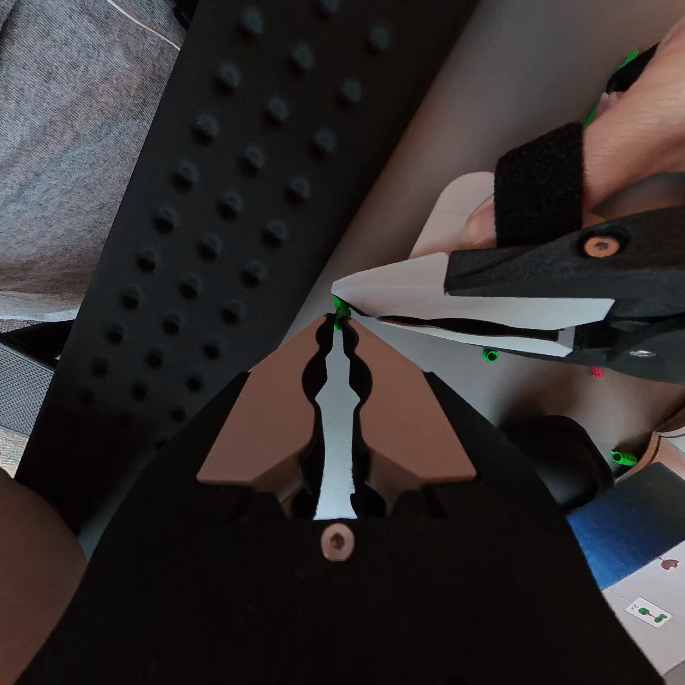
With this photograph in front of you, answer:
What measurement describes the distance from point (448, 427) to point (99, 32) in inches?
8.77

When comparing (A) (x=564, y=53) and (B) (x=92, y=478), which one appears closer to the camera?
(A) (x=564, y=53)

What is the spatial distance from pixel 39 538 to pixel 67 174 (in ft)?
0.641

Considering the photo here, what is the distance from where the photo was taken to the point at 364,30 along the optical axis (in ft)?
0.388

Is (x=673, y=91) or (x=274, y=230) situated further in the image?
(x=274, y=230)

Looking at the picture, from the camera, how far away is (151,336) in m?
0.150

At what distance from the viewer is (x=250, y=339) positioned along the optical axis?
151 millimetres

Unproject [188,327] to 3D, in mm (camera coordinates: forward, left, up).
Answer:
(148, 79, 8)

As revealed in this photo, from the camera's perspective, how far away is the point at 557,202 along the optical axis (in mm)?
78

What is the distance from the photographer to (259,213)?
135 mm

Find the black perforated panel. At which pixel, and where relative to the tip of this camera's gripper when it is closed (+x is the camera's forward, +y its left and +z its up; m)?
(207,207), offset (-0.018, 0.062, 0.050)

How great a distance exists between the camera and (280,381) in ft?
0.303

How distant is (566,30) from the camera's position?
0.440 feet

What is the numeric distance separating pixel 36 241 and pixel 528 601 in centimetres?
25.6

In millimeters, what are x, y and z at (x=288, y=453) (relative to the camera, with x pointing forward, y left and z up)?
(69, 13, -27)

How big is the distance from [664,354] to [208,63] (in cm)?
19.9

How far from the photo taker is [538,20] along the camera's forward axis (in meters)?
0.133

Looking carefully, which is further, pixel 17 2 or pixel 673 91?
pixel 17 2
